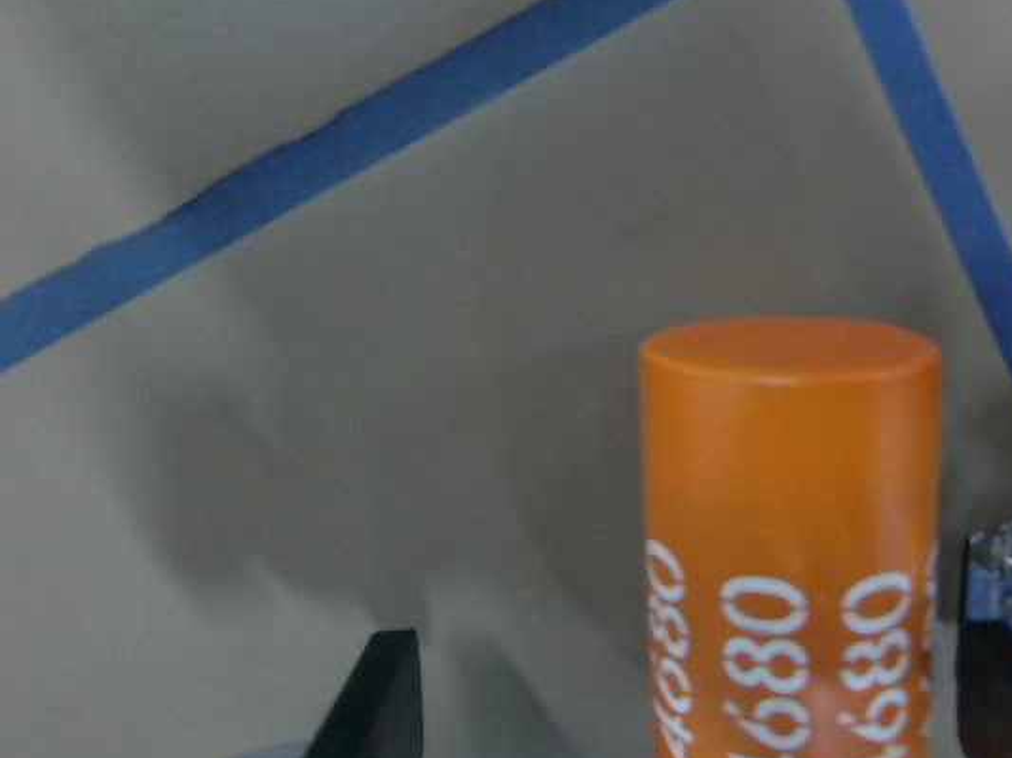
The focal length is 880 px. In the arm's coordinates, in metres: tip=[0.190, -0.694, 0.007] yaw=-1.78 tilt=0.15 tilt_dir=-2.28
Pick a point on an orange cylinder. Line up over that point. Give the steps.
Orange cylinder: pixel (790, 430)
Where the gripper would land: (680, 645)
Error right in the image: about 0.009 m
Error up in the image: about 0.050 m
Image right, in the arm's axes = (cos(yaw), sin(yaw)) = (cos(-1.78), sin(-1.78)) = (-0.208, -0.978)
Image up, in the arm's axes = (-sin(yaw), cos(yaw)) = (0.978, -0.208)
Move = error right * image right + error up * image up = 0.009 * (-0.208, -0.978) + 0.050 * (0.978, -0.208) = (0.047, -0.019) m
Target = tip + move = (0.190, -0.694) + (0.047, -0.019) = (0.237, -0.713) m
Distance to move = sqrt(0.047^2 + (-0.019)^2) = 0.051 m
Lined up to begin with (within 0.02 m)? 0.051 >= 0.02, so no
